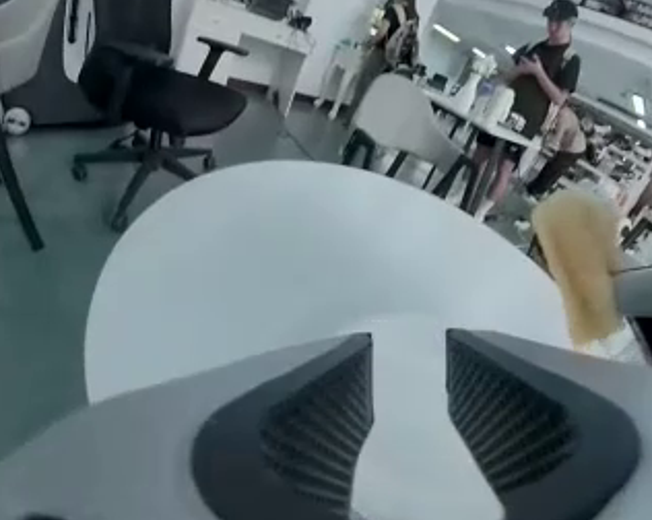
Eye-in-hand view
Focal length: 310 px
Prompt: What depth does the camera see the spot at pixel (x=314, y=42) at, in centimeters? Return JSON.
Response: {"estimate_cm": 204.4}

Prompt: Taking depth into account, what's the distance between the spot at pixel (x=329, y=42) and the spot at pixel (x=578, y=244), in centimeters? Return JSON.
Response: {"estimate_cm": 297.2}

Prompt: How far is the spot at pixel (x=141, y=34) from me, looking through this camera, in centimeters? Return JSON.
Response: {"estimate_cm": 95.2}

Prompt: Tell me the distance from the camera to the spot at pixel (x=329, y=42). Measure in centimeters. Return JSON.
Response: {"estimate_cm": 241.1}

Prompt: How far away does the spot at pixel (x=407, y=141) sit from the point where this was shot, in centimeters? Return JSON.
Response: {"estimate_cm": 106.5}

Prompt: Which sits in front relative to the camera, the spot at pixel (x=413, y=135) or the spot at pixel (x=578, y=244)? Return JSON.
Response: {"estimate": "spot at pixel (x=578, y=244)"}

